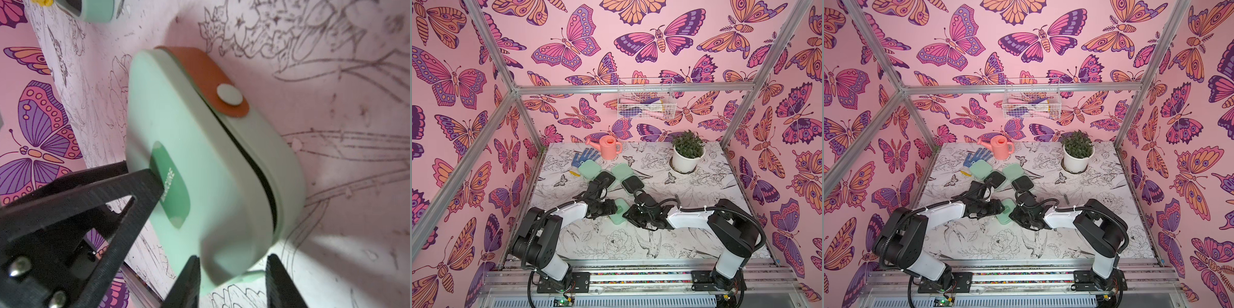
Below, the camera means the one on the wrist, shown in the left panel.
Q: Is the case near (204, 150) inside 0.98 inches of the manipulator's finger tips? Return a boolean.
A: False
